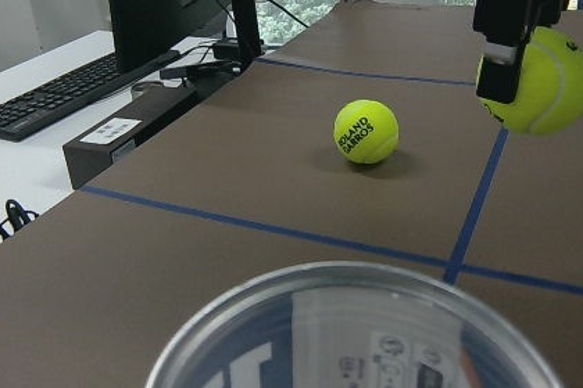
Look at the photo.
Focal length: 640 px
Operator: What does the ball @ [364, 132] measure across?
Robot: Approx. 6.6 cm.
